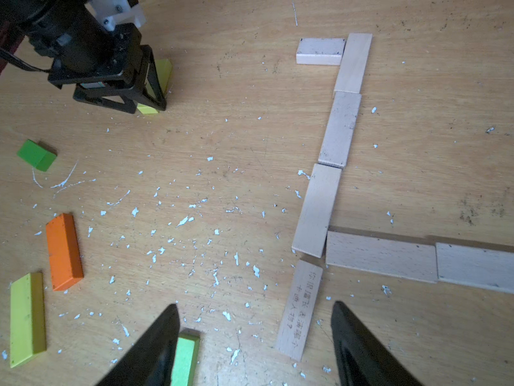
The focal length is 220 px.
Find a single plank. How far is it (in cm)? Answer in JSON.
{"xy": [320, 50], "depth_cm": 28.8}
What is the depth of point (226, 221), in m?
0.25
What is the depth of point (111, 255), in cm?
26.9
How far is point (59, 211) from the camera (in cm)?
30.9
